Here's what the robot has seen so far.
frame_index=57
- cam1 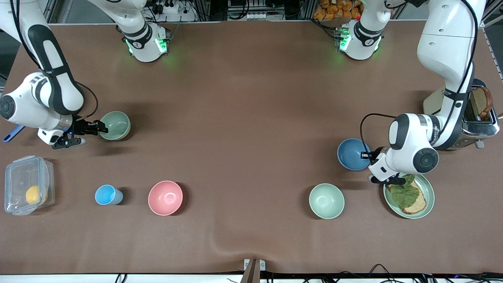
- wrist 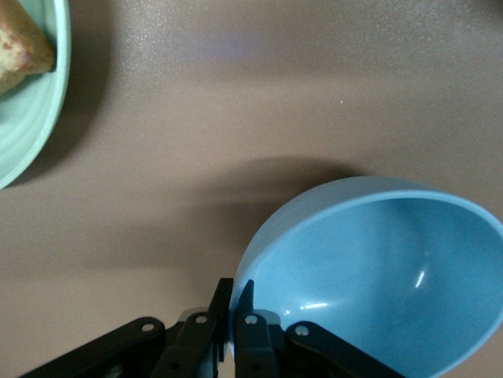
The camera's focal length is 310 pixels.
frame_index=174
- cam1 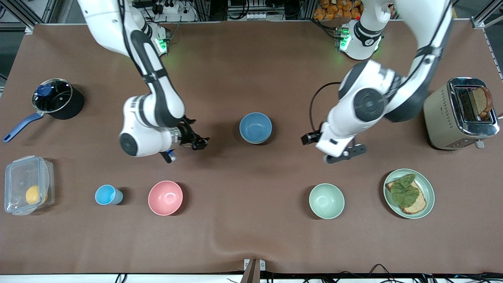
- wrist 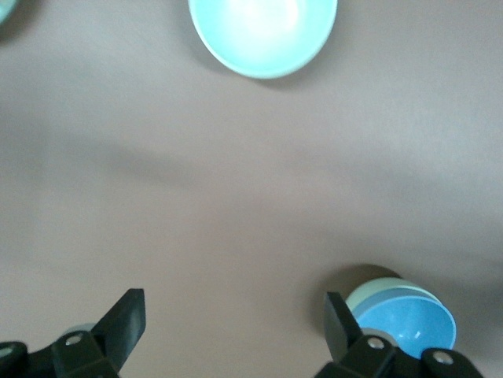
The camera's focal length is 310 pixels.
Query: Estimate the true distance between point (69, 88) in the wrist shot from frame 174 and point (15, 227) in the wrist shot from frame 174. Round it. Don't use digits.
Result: Twenty centimetres
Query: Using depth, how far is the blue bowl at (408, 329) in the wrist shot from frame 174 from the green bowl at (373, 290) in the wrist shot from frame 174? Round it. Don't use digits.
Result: Ten centimetres
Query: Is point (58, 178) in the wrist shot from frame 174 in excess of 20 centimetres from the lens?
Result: Yes
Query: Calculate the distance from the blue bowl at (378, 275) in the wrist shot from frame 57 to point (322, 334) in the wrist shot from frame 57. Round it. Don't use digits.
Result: Eight centimetres
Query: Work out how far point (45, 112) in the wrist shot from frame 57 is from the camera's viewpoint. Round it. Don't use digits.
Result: Thirteen centimetres
